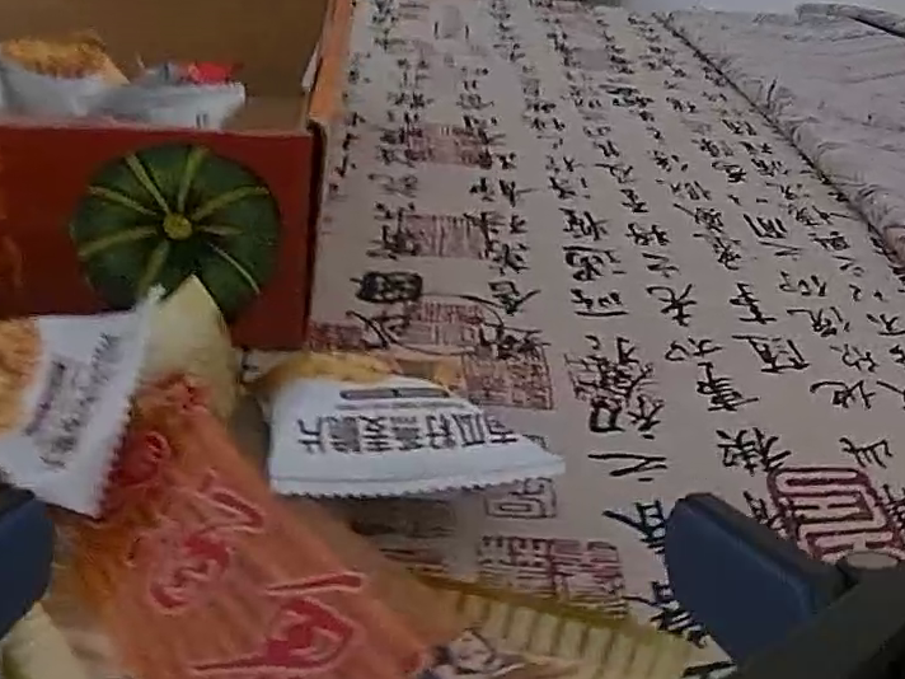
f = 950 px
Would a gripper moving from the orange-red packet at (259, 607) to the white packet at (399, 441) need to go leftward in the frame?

no

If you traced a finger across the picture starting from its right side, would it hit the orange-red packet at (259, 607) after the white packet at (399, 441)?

yes

